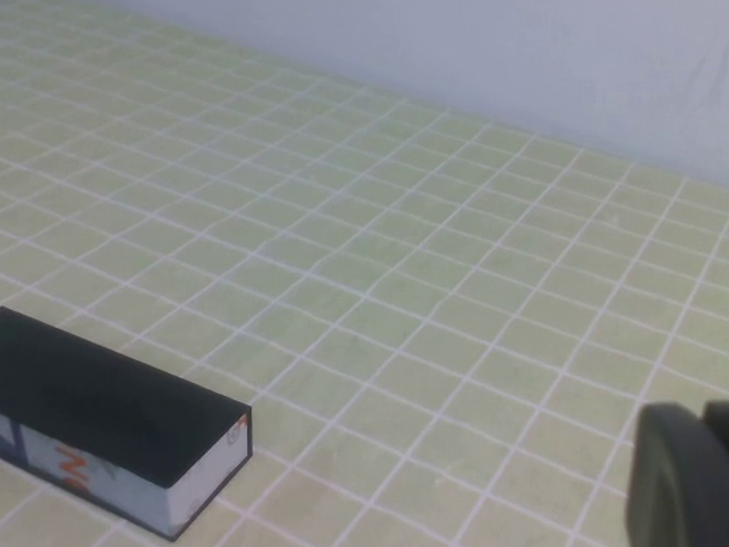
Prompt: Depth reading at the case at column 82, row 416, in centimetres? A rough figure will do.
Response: 43 centimetres

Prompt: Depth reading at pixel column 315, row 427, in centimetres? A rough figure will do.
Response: 51 centimetres

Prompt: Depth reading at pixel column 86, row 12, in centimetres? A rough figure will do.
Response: 111 centimetres

